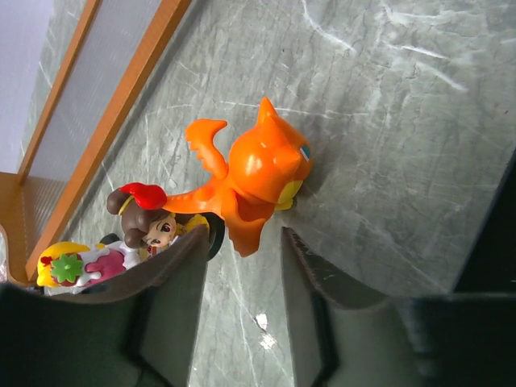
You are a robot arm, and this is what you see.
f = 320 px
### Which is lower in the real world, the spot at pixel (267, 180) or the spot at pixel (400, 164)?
The spot at pixel (400, 164) is lower.

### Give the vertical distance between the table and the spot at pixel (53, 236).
It's 18 mm up.

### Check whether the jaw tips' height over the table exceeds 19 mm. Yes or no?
Yes.

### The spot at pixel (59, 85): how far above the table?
It's 15 mm up.

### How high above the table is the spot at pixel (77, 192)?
Its height is 18 mm.

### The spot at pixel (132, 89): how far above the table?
Its height is 20 mm.

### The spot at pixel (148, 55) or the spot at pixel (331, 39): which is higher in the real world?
It's the spot at pixel (148, 55).

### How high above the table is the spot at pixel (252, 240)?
Its height is 28 mm.

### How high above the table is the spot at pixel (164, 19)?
It's 22 mm up.

